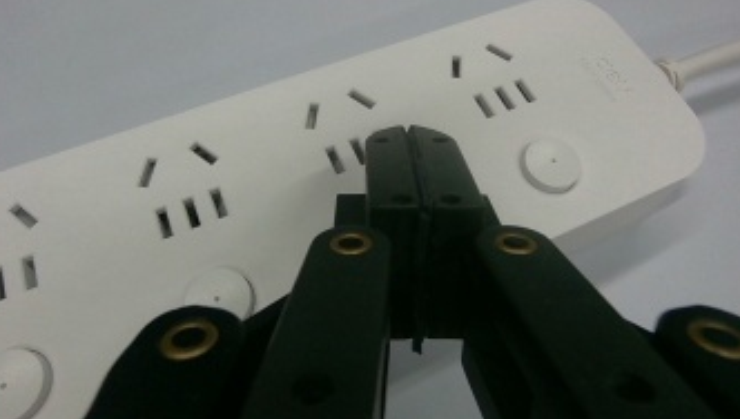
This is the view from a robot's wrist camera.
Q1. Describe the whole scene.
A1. A white power strip with several sets of outlet slots and round buttons lies diagonally on a pale surface, its cable leaving at the upper right. A black gripper with brass-coloured rings at its joints reaches in from the bottom, its jaws closed in front of the strip.

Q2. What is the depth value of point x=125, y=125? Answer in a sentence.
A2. Relative to the camera, point x=125, y=125 sits at a depth of 0.162 m.

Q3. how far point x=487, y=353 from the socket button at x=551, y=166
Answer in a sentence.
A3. Going straight from point x=487, y=353 to the socket button at x=551, y=166 covers 0.062 m.

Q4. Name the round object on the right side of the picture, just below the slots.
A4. It is a round white button.

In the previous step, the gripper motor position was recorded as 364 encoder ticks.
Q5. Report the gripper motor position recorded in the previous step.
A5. 364 encoder ticks

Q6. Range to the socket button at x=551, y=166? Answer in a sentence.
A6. From where the picture was taken, the socket button at x=551, y=166 is about 0.121 m away.

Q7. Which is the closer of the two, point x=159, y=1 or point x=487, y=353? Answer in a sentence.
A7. Looking at point x=159, y=1 and point x=487, y=353, the camera sits closer to point x=487, y=353.

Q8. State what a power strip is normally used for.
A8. It is used to plug several electrical devices into a single power outlet.

